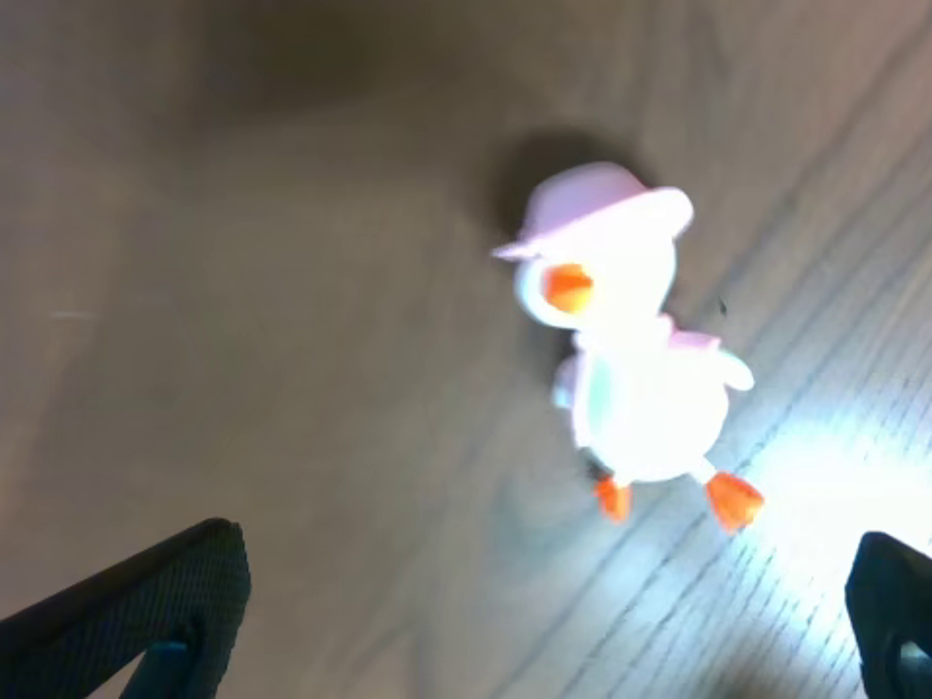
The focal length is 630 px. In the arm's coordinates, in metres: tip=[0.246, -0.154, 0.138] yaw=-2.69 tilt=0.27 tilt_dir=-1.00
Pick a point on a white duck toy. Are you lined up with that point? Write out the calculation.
White duck toy: at (632, 369)
Spot straight below the gripper: (552, 374)
Gap right in the picture ≈ 0.027 m
Gap up in the picture ≈ 0.010 m
Picture right, in the arm's axes = (cos(yaw), sin(yaw)) = (cos(-2.69), sin(-2.69)) = (-0.900, -0.436)
Picture up, in the arm's axes = (-sin(yaw), cos(yaw)) = (0.436, -0.900)
Move = gap right * picture right + gap up * picture up = 0.027 * (-0.900, -0.436) + 0.010 * (0.436, -0.900) = (-0.020, -0.021) m
Target = tip + move = (0.246, -0.154) + (-0.020, -0.021) = (0.226, -0.175) m
Length of the move = sqrt((-0.020)^2 + (-0.021)^2) = 0.029 m
Lined up (within 0.02 m)? 0.029 >= 0.02, so no
